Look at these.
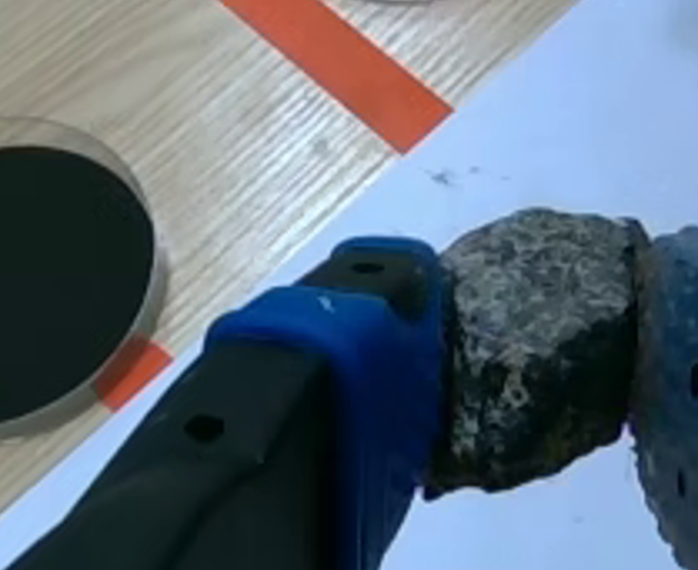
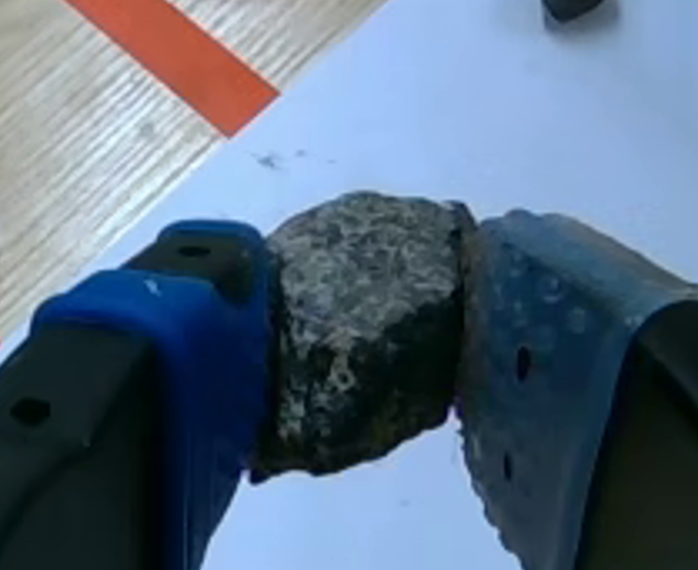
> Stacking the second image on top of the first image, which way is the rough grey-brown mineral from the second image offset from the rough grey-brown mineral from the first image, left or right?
Left.
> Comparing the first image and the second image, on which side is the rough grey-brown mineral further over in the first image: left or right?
Right.
